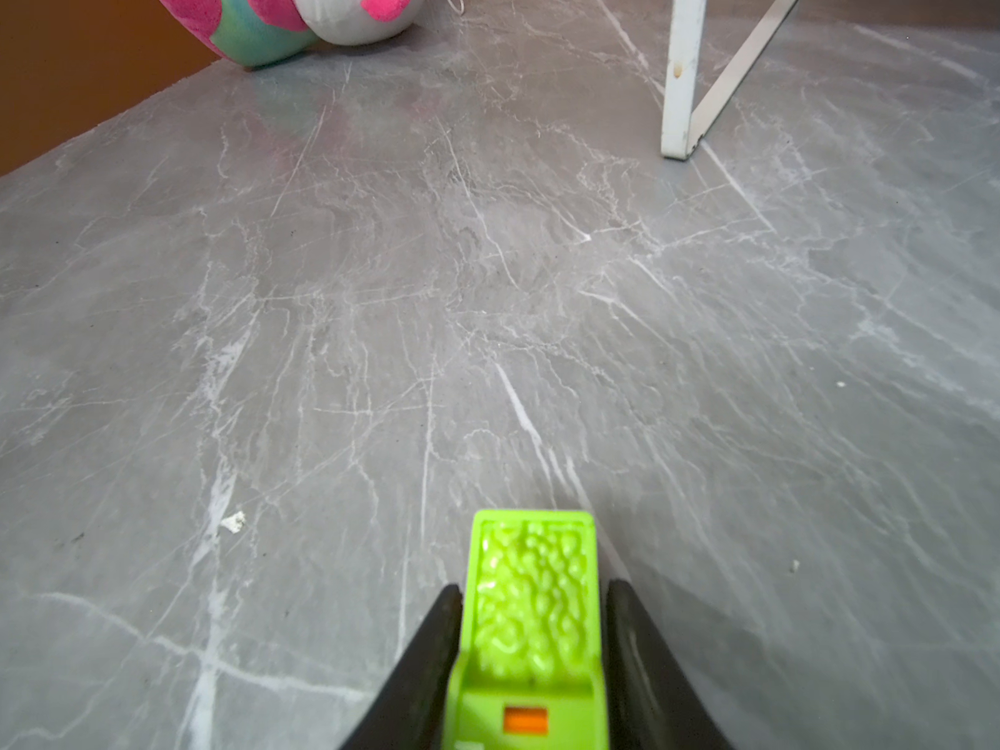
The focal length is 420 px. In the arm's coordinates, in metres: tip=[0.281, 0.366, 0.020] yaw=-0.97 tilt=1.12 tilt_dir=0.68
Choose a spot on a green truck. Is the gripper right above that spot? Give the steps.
Green truck: at (533, 616)
Spot straight below the gripper: (538, 606)
Gap right in the picture ≈ 0.002 m
Gap up in the picture ≈ -0.005 m
Picture right, in the arm's axes = (cos(yaw), sin(yaw)) = (cos(-0.97), sin(-0.97)) = (0.565, -0.825)
Picture up, in the arm's axes = (-sin(yaw), cos(yaw)) = (0.825, 0.565)
Move = gap right × picture right + gap up × picture up = 0.002 × (0.565, -0.825) + (-0.005) × (0.825, 0.565) = (-0.003, -0.004) m
New position = tip + move = (0.281, 0.366) + (-0.003, -0.004) = (0.278, 0.362) m
Length of the move = √((-0.003)² + (-0.004)²) = 0.005 m
Lined up (within 0.02 m)? 0.005 < 0.02, so yes
